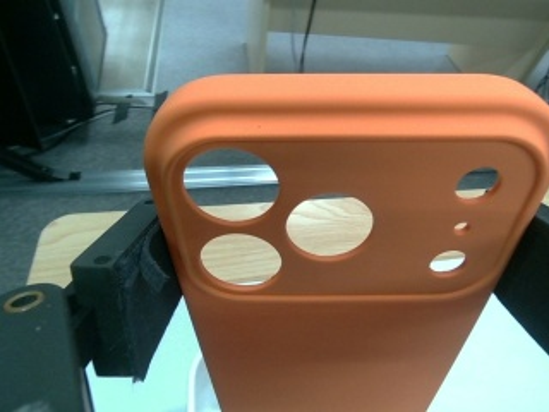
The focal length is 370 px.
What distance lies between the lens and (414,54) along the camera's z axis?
2063 mm

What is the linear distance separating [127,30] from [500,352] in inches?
87.49

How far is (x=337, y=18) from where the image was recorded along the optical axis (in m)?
1.294

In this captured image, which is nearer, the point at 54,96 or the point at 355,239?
the point at 355,239

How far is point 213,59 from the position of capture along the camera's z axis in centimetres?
189.2

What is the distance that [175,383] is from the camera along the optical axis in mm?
269

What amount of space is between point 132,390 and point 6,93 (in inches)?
42.96

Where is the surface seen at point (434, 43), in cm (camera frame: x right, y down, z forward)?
(96.4, -97.3, 216.7)

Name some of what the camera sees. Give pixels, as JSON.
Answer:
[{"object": "orange phone case", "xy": [343, 284]}]

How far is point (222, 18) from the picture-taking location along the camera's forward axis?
219.9cm

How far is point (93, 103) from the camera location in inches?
54.87

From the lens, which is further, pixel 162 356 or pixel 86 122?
pixel 86 122

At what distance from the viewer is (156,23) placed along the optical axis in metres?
2.082

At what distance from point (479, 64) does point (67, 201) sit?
1.923 m

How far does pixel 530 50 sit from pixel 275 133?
1898 mm

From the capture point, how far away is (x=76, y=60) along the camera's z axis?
4.004 ft

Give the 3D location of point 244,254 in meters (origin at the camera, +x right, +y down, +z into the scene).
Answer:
(-0.028, 0.047, 0.358)

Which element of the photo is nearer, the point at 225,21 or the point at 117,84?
the point at 117,84
